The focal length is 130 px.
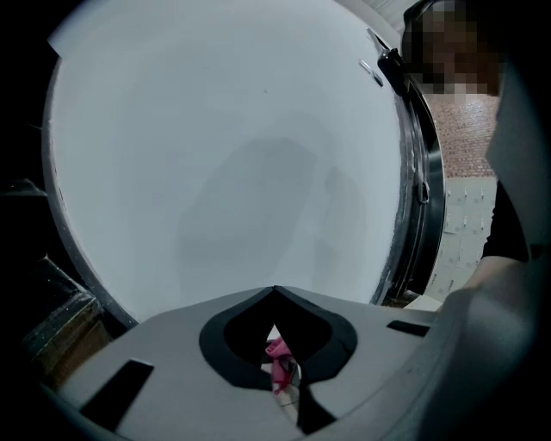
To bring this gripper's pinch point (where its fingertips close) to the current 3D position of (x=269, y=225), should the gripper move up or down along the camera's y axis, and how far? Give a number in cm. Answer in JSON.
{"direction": "up", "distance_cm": 3.6}

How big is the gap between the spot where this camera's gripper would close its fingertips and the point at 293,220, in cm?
15.8

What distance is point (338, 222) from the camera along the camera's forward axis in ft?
0.982

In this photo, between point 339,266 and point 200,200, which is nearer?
point 200,200

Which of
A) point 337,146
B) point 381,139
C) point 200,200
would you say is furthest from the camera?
point 381,139

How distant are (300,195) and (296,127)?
0.155m

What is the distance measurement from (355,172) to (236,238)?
1.122 feet

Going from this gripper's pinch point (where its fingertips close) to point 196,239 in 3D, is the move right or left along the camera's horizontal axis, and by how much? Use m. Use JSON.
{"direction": "left", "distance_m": 0.144}

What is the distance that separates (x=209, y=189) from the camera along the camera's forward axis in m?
0.208

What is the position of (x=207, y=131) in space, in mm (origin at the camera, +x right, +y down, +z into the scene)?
(-125, -157, 200)

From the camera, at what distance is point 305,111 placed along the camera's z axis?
0.850 ft

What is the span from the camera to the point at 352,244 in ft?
1.057

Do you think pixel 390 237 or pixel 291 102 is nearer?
pixel 291 102

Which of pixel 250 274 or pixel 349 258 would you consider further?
pixel 349 258

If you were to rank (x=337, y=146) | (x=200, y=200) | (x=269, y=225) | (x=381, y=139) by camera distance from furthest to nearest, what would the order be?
1. (x=381, y=139)
2. (x=337, y=146)
3. (x=269, y=225)
4. (x=200, y=200)

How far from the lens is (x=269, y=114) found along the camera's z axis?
0.234 metres

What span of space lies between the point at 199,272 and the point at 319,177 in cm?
31.4

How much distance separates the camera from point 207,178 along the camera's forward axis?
0.677ft

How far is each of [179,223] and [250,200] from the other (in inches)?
5.25

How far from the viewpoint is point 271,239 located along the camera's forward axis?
0.247 meters

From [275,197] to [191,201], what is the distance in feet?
0.493

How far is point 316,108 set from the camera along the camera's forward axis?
0.881 ft

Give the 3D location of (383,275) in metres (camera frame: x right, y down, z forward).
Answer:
(0.444, 0.242, 0.411)

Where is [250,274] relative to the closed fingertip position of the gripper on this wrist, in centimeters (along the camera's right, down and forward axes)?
(-5.6, 6.0, 12.7)

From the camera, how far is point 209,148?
20.4 cm

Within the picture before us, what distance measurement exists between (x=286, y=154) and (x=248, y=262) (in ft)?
0.739

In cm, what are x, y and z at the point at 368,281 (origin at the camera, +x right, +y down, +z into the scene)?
(33.4, 23.2, 37.3)
